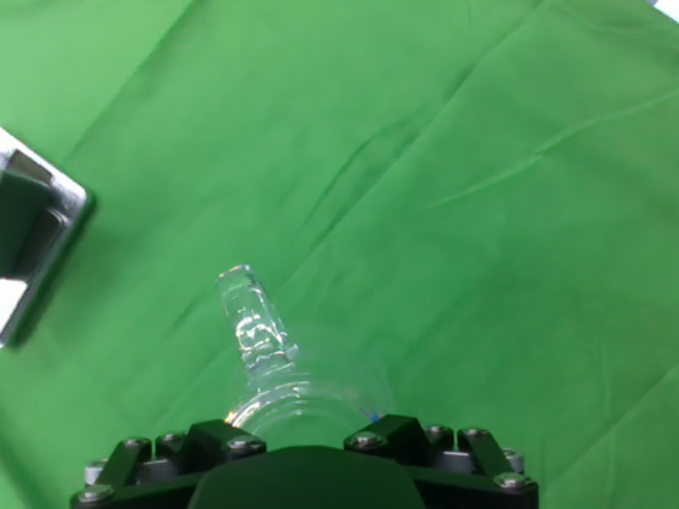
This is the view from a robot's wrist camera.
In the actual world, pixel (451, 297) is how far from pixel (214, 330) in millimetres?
roughly 149 mm
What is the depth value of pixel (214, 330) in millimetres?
roughly 399 mm
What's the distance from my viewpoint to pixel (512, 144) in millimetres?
roughly 357 mm
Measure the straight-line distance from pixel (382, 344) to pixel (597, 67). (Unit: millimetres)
roughly 190 mm
